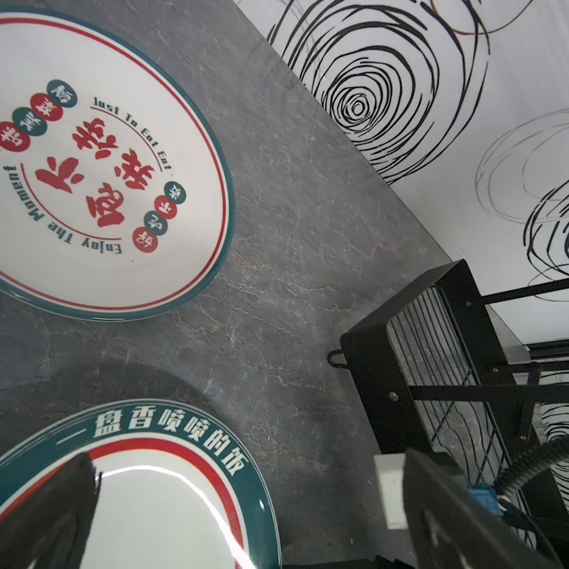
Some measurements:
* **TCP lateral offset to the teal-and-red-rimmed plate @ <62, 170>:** left: 4.9 inches
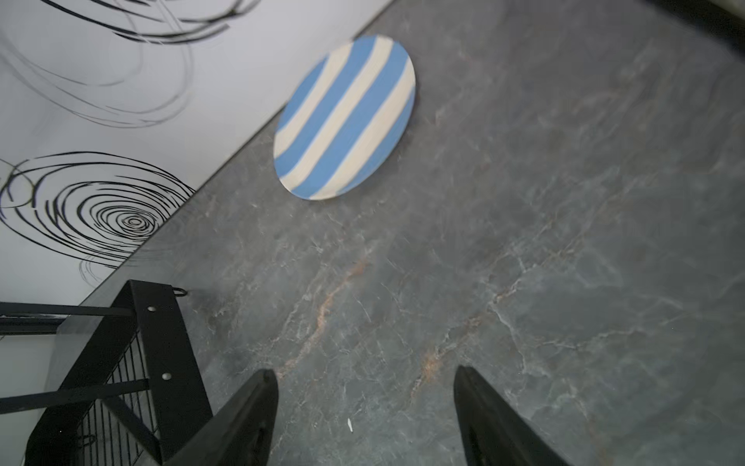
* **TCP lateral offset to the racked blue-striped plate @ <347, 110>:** left: 0.9 inches
